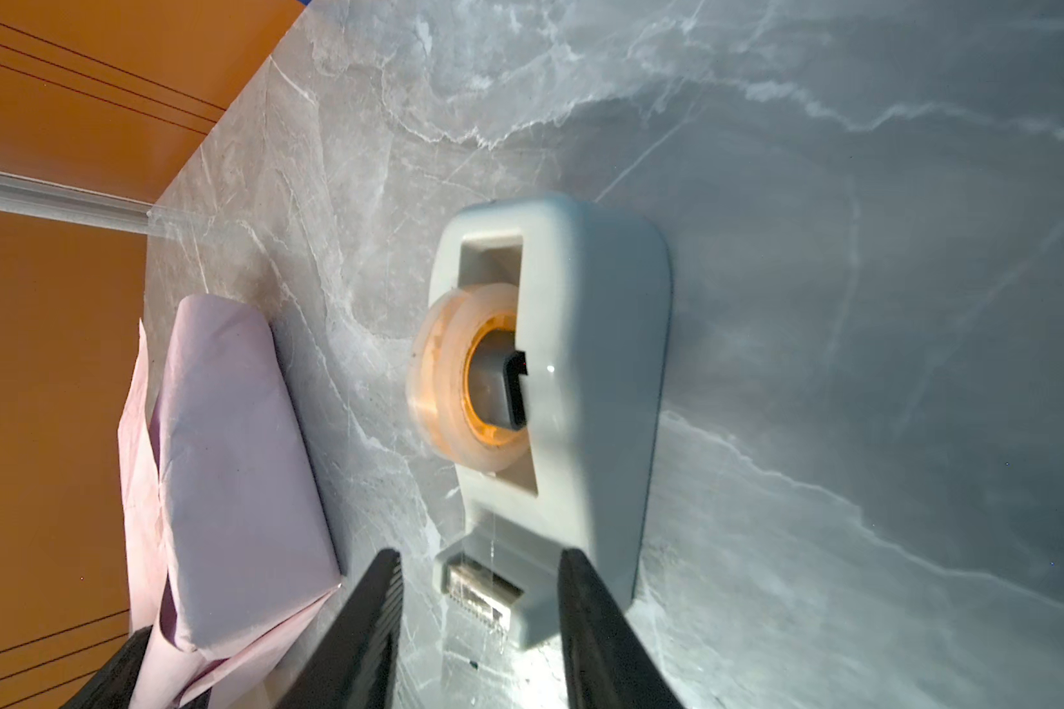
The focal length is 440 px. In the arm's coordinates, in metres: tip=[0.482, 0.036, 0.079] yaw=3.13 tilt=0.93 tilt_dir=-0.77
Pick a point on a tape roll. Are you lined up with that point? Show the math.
Tape roll: pixel (477, 309)
Spot straight below the gripper: (555, 532)
Gap right in the image ≈ -0.008 m
Gap up in the image ≈ 0.055 m
Image right, in the arm's axes = (cos(yaw), sin(yaw)) = (cos(3.13), sin(3.13)) = (-1.000, 0.012)
Image up, in the arm's axes = (-sin(yaw), cos(yaw)) = (-0.012, -1.000)
Move = gap right * image right + gap up * image up = -0.008 * (-1.000, 0.012) + 0.055 * (-0.012, -1.000) = (0.007, -0.055) m
New position = tip + move = (0.482, 0.036) + (0.007, -0.055) = (0.489, -0.019) m
Length of the move = sqrt(0.007^2 + (-0.055)^2) = 0.055 m
Lined up (within 0.02 m)? 0.055 >= 0.02, so no
